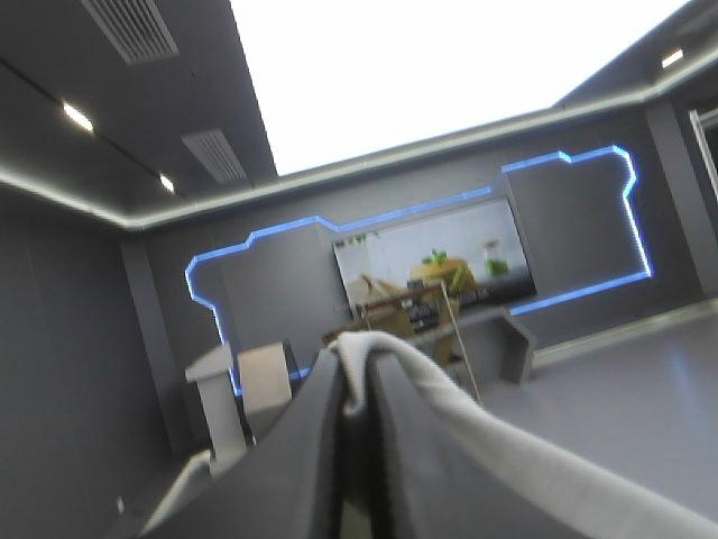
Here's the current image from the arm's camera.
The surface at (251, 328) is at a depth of four hundred five centimetres.
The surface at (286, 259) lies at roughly four hundred six centimetres from the camera.
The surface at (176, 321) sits four hundred thirteen centimetres from the camera.
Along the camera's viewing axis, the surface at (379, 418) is nine centimetres out.
